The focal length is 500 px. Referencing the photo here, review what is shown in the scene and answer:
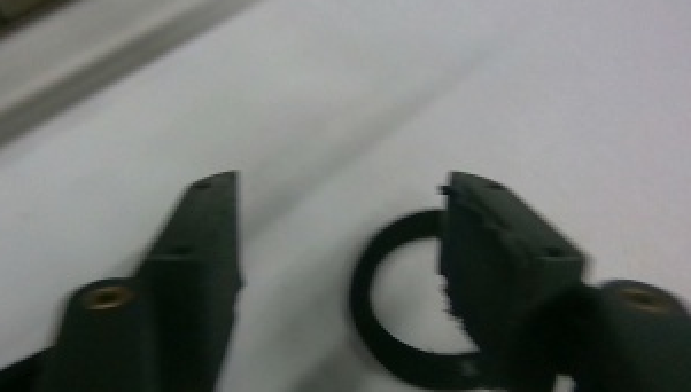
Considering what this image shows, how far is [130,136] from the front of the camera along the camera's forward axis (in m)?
0.140

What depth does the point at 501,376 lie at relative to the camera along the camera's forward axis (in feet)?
0.269

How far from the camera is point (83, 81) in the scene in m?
0.148

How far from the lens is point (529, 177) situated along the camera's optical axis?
15.1 centimetres

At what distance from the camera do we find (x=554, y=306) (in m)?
0.077

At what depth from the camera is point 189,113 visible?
0.147m

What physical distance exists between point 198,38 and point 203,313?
11.6 centimetres

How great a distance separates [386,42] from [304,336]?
0.101 metres

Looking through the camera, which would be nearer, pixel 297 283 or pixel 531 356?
pixel 531 356

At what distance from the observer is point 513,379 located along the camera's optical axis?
3.20 inches

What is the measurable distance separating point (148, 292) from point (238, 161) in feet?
0.247

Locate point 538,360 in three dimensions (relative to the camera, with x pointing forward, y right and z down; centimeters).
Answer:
(8.0, 2.9, 2.6)

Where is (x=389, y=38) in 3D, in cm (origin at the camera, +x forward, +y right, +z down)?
(17.1, 1.4, -5.4)

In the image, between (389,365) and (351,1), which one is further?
(351,1)

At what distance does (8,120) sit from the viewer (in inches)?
5.43

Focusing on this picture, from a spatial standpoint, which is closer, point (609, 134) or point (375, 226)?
point (375, 226)

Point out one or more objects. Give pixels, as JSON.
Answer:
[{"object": "ring", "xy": [363, 308]}]

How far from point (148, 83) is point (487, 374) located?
4.92 inches
